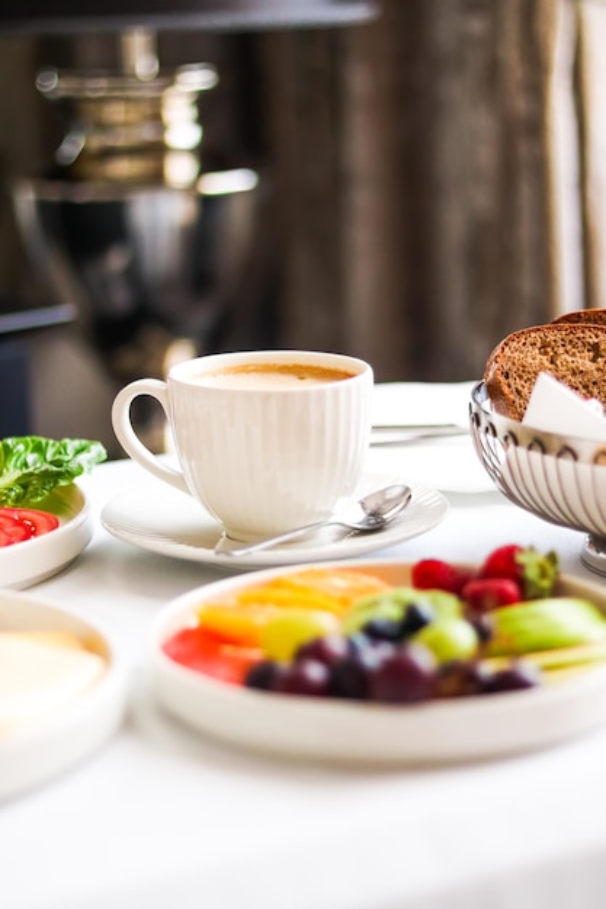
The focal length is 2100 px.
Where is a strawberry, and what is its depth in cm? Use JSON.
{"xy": [523, 569], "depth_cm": 83.7}
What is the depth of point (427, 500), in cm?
100.3
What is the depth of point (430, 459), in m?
1.133
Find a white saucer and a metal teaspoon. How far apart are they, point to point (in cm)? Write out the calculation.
White saucer: pixel (202, 530), depth ≈ 99.3 cm
Metal teaspoon: pixel (350, 520), depth ≈ 98.1 cm
Gap across the image ≈ 7.0 cm
Depth gap = 99.3 - 98.1 = 1.2 cm
Distance = sqrt(gap across the image^2 + depth gap^2) = sqrt(7.0^2 + 1.2^2) = 7.1 cm
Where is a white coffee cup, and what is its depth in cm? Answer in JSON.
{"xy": [260, 434], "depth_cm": 94.3}
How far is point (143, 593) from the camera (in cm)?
93.5
